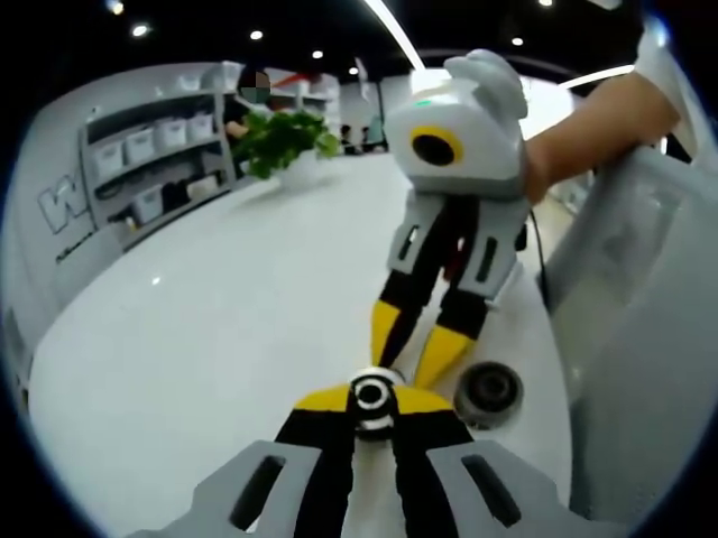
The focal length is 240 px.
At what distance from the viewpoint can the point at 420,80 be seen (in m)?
3.465

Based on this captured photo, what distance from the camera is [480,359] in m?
0.150

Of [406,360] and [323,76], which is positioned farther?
[323,76]

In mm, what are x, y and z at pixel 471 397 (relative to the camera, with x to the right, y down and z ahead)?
(58, 67, 110)

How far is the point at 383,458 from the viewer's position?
103 millimetres

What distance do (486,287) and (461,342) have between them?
3.2 cm

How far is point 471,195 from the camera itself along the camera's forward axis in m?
0.129

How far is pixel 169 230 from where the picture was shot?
26.74 inches

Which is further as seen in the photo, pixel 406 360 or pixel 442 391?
pixel 406 360

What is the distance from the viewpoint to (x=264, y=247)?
0.363 meters

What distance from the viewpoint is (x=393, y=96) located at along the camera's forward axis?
12.495 feet

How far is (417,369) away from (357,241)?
23.3cm

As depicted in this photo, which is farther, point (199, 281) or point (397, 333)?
point (199, 281)

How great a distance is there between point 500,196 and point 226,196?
125.5 centimetres

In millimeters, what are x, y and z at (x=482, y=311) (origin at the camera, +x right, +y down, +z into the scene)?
(61, 19, 114)

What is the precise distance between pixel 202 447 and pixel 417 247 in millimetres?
205

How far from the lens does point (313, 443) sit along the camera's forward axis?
62 millimetres
